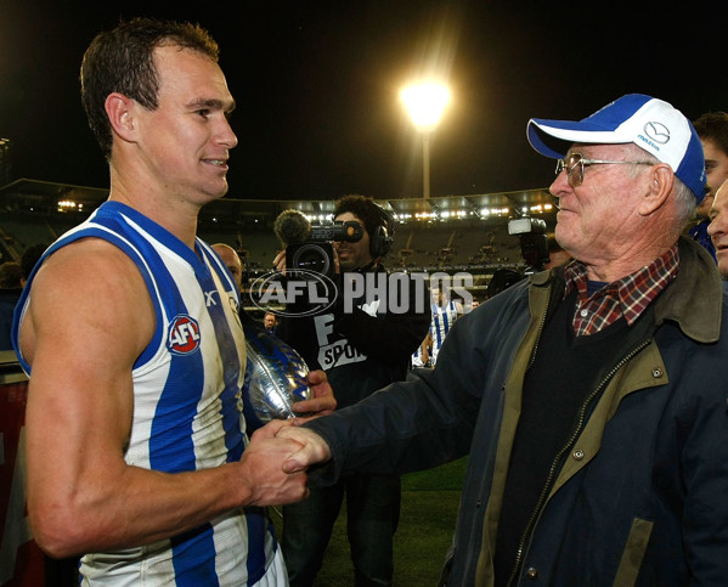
How far away does the sleeveless jersey @ [181, 402] sit from the point where this was shot? Answer in centimeters.
~96.2 centimetres
Need the man's glasses's length. Answer in centimeters.
~14.0 centimetres
